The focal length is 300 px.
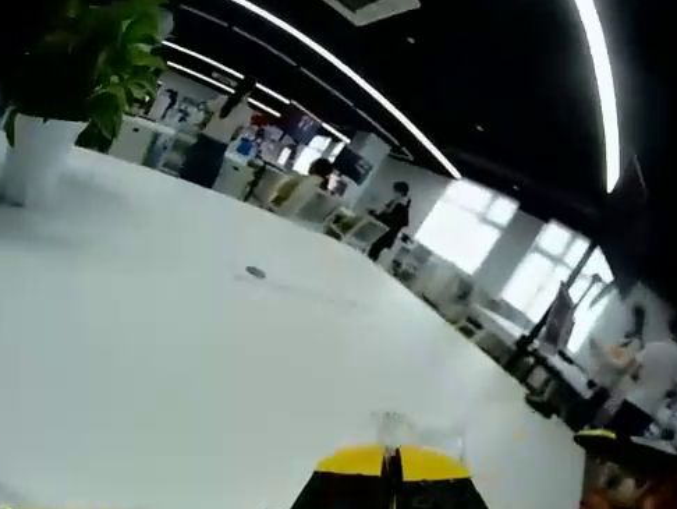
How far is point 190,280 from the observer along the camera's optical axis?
0.351 m

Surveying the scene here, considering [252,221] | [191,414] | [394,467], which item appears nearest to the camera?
[394,467]

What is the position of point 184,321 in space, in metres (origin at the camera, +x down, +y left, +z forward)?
(0.061, 0.164, 0.274)

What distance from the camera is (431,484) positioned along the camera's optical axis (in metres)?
0.060

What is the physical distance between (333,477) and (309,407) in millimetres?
200

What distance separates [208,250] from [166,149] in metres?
2.747

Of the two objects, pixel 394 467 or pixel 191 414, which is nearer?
pixel 394 467

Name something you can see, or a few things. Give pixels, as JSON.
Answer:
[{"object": "clear bag", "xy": [421, 432]}]

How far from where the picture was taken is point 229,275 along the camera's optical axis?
1.400ft

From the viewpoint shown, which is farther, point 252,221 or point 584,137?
point 584,137

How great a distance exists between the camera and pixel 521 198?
166.47 inches

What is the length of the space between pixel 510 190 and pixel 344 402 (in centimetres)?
515.0

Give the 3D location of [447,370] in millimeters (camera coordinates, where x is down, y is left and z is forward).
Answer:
(222, -209, 510)

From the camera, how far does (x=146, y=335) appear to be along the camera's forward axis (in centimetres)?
22.3

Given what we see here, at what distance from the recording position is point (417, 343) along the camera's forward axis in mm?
574

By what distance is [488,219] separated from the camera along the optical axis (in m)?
4.587

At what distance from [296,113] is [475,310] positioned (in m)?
2.763

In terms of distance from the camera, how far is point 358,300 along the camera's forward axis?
2.101ft
